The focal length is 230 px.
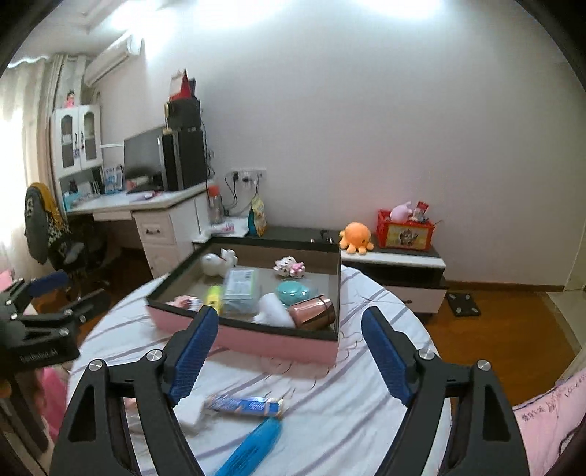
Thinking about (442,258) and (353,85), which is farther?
(442,258)

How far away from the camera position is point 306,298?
34.2 centimetres

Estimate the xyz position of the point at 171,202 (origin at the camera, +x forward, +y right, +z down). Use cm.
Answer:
(105.8, -60.9, -25.5)

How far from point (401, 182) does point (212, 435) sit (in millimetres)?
1456

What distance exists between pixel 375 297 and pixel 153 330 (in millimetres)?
371

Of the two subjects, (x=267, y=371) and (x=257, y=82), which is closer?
(x=267, y=371)

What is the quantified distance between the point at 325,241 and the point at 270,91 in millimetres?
988

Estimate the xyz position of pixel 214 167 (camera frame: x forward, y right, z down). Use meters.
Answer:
(1.440, -0.514, -0.579)

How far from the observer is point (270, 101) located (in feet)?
3.856

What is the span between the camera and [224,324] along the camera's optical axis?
0.857 feet

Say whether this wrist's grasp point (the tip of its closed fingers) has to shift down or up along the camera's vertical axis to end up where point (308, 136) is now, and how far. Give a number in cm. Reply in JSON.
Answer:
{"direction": "up", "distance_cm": 72.7}

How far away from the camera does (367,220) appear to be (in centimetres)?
138.5

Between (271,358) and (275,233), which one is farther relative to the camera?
(275,233)

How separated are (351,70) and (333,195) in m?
0.828

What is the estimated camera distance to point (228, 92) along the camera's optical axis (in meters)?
1.185

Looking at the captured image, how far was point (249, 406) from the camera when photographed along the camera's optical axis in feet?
0.636

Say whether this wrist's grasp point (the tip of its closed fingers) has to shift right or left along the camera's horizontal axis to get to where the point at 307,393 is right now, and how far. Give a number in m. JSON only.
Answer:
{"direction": "right", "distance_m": 0.020}

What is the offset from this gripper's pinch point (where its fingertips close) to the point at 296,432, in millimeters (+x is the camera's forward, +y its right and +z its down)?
(45, 8, 148)

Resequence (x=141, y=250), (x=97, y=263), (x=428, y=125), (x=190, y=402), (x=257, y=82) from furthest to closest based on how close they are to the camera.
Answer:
(x=141, y=250) → (x=97, y=263) → (x=257, y=82) → (x=428, y=125) → (x=190, y=402)

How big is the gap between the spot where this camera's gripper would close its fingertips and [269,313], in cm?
15.4

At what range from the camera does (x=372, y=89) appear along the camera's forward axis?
1018 millimetres

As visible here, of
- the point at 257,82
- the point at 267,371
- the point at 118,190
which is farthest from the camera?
the point at 118,190

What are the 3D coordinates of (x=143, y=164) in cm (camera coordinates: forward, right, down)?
(135.5, -108.3, -65.1)

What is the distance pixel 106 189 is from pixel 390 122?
2.491 metres

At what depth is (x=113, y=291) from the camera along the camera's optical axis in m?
1.468

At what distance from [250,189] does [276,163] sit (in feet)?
0.821

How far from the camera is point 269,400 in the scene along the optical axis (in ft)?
0.665
